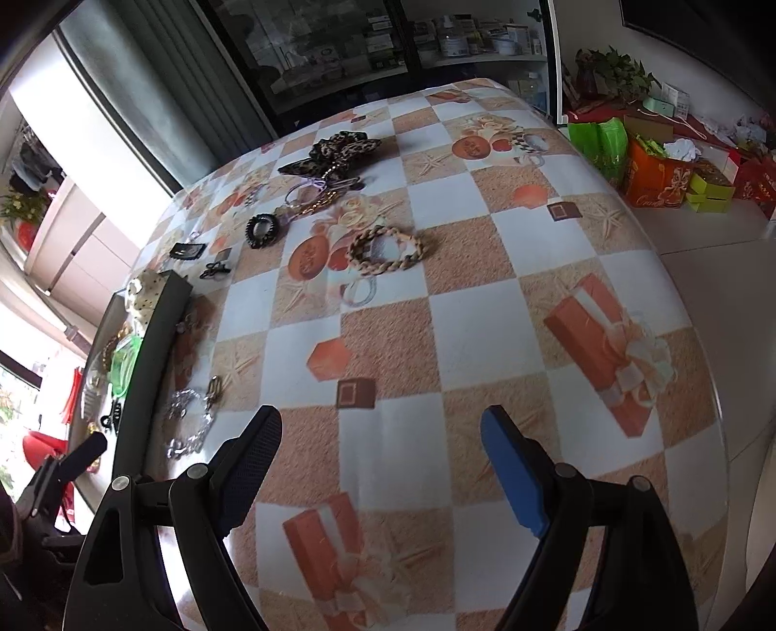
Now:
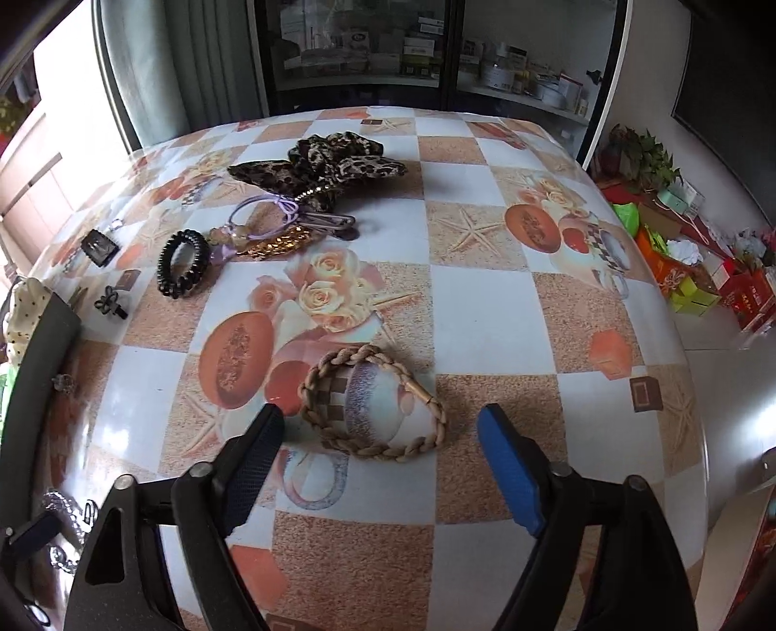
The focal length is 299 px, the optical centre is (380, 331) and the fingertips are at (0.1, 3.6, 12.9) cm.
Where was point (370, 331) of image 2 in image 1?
[378, 222]
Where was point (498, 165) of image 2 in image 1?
[448, 119]
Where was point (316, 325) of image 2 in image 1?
[350, 230]
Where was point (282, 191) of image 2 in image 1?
[313, 174]
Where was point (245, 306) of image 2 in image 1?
[309, 235]
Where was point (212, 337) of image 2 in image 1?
[293, 255]
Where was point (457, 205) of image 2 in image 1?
[421, 152]
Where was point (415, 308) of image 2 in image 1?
[401, 206]
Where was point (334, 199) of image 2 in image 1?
[345, 172]
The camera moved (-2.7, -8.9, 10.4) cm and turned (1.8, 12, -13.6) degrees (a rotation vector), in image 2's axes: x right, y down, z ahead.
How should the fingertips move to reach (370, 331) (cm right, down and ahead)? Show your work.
Same point in image 1: (378, 222)
Lens distortion: small
With the camera's turn undone = (378, 222) rotated by (-1.8, -12, 13.6) degrees = (340, 226)
Disparity in y = 226 - 331 = -105 px
Pixels from centre = 226 - 331 = -105 px
Depth = (focal length * move down - pixels from centre * move ahead) / disparity = (299 * (-8.9) - (-105) * 10.4) / (-105) = (-2661.1 - (-1092)) / (-105) = -1569.1 / (-105) = 14.9 cm
Right of the camera = (x - centre x) * depth / focal length = (370 - 380) * 14.9 / 299 = -0.5 cm
Down from the camera = (y - centre y) * depth / focal length = (331 - 331) * 14.9 / 299 = 0.0 cm
From the fingertips = (right, down, depth) - fingertips = (-0.5, 0.0, 14.9) - (0.1, 3.6, 12.9) = (-0.6, -3.6, 2.0) cm
Between the fingers? no
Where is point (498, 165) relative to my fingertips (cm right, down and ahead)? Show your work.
Same point in image 1: (448, 119)
Lens distortion: too large to triangulate
Depth by eye: about 22.8 cm
Right of the camera: about 10.9 cm
Down from the camera: about -15.2 cm
From the fingertips = (right, down, depth) - fingertips = (10.9, -15.2, 22.8) - (0.1, 3.6, 12.9) = (10.8, -18.8, 9.9) cm
Between the fingers? no
